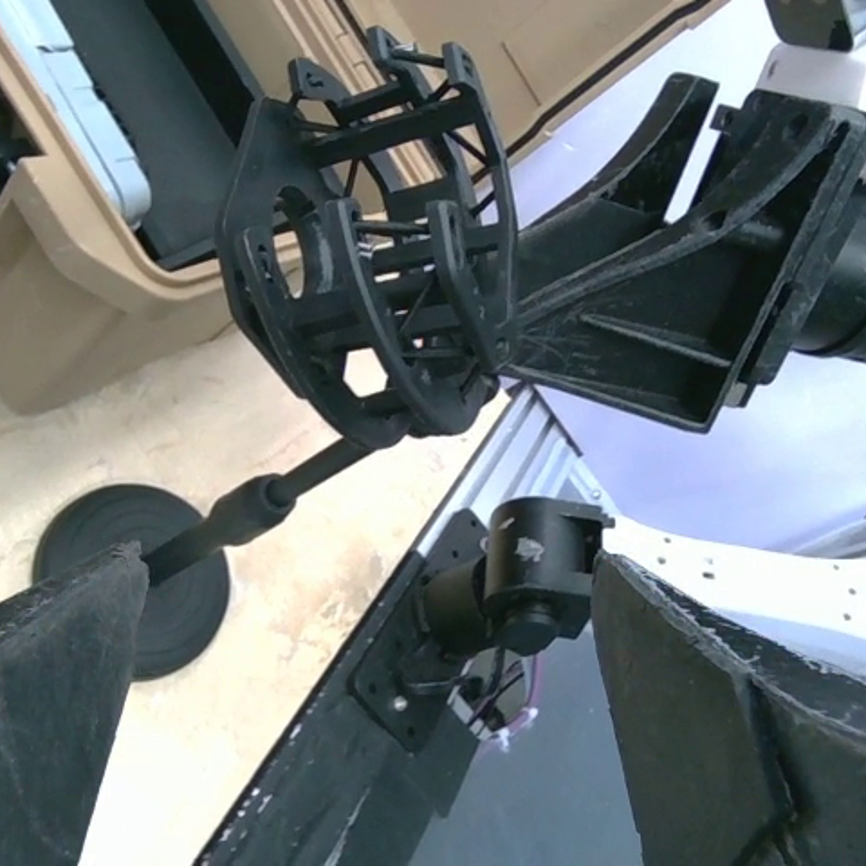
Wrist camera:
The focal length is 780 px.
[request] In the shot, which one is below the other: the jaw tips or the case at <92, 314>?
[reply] the jaw tips
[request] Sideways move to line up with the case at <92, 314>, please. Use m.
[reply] left: 0.130
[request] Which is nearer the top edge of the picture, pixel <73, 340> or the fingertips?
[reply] pixel <73, 340>
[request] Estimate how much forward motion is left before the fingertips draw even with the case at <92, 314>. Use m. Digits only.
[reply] 0.185
